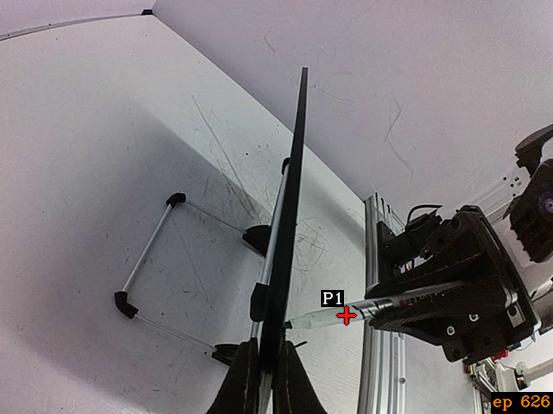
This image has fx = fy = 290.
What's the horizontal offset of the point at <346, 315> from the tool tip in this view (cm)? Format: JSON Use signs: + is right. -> {"right_cm": 3.7}
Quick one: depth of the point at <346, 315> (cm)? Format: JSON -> {"value_cm": 13.0}
